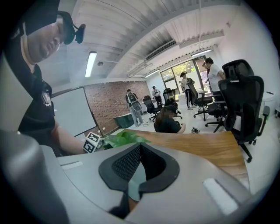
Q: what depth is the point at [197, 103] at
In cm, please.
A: The point at [197, 103] appears at a camera distance of 156.7 cm.
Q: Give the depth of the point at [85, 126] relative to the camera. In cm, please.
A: The range from the camera to the point at [85, 126] is 113.2 cm.
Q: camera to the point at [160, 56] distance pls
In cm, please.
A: The distance between the lens and the point at [160, 56] is 226.1 cm.
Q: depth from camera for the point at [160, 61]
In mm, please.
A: From the lens, the point at [160, 61] is about 3473 mm away.
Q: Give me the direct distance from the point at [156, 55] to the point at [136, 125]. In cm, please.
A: The direct distance between the point at [156, 55] and the point at [136, 125] works out to 303.2 cm.
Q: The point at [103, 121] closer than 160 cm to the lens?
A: no
